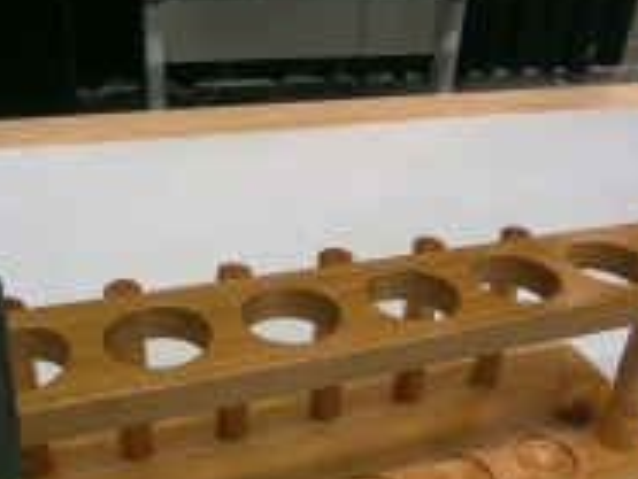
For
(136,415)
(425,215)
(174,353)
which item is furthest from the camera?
(425,215)

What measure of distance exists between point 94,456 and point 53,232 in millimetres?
165

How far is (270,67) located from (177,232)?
2.031 m

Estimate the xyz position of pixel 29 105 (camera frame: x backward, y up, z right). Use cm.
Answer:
(-175.4, 31.2, -67.5)

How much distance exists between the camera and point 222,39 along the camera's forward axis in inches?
71.90

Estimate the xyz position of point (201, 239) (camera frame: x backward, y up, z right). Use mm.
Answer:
(-361, 0, -57)

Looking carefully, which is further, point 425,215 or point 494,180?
point 494,180

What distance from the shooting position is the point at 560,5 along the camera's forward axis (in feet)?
8.227

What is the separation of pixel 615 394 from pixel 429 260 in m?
0.085

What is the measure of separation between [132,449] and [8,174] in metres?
0.240

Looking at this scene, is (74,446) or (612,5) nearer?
(74,446)

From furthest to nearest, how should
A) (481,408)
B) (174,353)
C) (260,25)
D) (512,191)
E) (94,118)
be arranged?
1. (260,25)
2. (94,118)
3. (512,191)
4. (174,353)
5. (481,408)

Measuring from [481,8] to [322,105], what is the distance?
6.568 feet

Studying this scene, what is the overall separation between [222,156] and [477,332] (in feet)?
0.982

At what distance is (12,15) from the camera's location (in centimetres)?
166.2

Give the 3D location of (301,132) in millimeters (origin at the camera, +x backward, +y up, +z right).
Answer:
(-487, 68, -11)

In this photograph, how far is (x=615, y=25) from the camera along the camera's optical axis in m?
2.620

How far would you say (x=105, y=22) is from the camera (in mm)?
2135

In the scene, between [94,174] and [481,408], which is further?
[94,174]

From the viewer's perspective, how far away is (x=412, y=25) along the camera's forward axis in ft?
6.340

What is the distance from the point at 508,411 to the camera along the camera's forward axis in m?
0.250

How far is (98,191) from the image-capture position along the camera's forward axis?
398mm

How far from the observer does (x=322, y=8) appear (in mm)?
1887
